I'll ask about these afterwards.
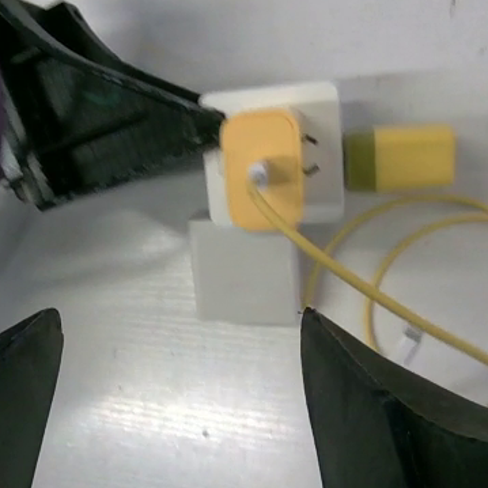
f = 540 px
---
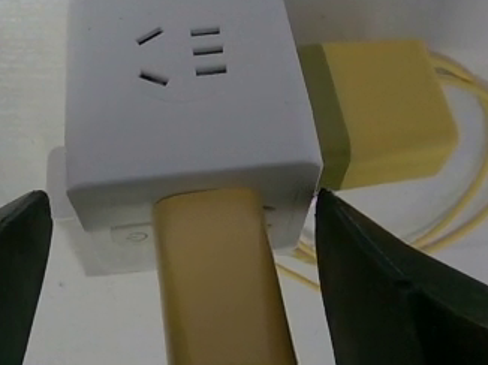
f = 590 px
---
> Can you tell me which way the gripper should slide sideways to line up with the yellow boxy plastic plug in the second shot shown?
Right
